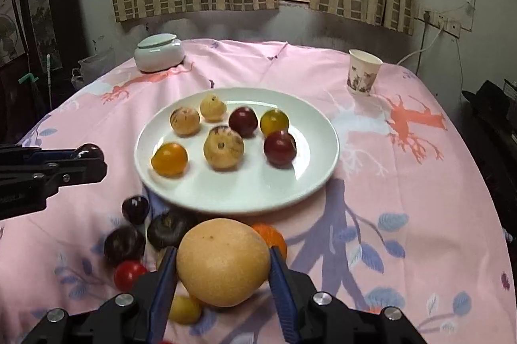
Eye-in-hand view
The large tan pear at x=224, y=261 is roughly 4 cm across.
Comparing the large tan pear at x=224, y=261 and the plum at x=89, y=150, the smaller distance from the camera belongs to the large tan pear.
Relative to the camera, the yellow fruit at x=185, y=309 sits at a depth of 17 cm.
